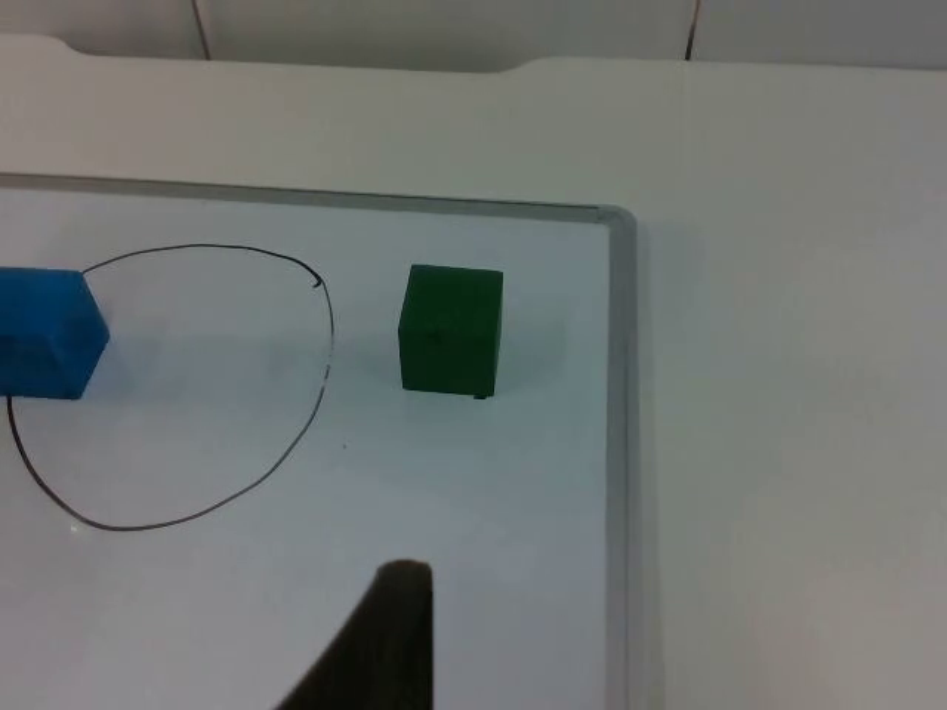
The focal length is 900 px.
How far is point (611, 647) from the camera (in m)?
0.391
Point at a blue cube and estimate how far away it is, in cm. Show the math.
Pixel: (45, 333)
Opposite edges: (54, 269), (54, 398)
Apparent span = 398 - 269 = 129 px
Real span ≈ 6.7 cm
Distance = focal length × real span / apparent span = 900 × 6.7 / 129 = 46.7 cm
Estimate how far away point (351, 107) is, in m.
0.681
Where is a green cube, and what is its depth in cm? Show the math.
Pixel: (452, 330)
Opposite edges: (444, 393), (454, 267)
Apparent span = √((454 - 444)² + (393 - 267)²) = 126 px
Real span ≈ 6.7 cm
Distance = focal length × real span / apparent span = 900 × 6.7 / 126 = 47.9 cm
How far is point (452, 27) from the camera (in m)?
0.730
